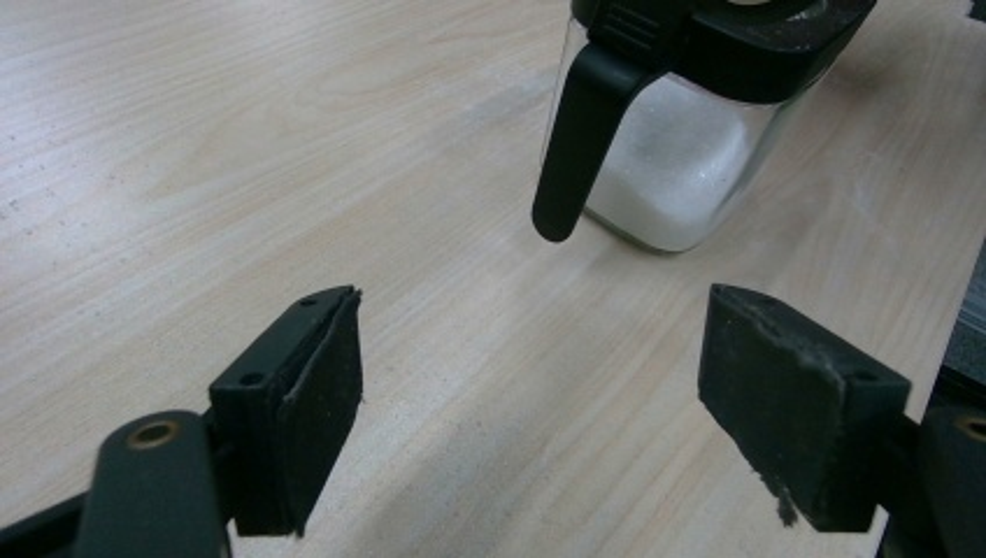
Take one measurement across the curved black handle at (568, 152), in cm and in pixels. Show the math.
True span ≈ 5.3 cm
Endpoints: (532, 217), (622, 60)
Span in pixels = sqrt((622 - 532)^2 + (217 - 60)^2) = 181 px
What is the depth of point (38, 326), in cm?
14.7
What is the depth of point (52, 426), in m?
0.131
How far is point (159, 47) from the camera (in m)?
0.241
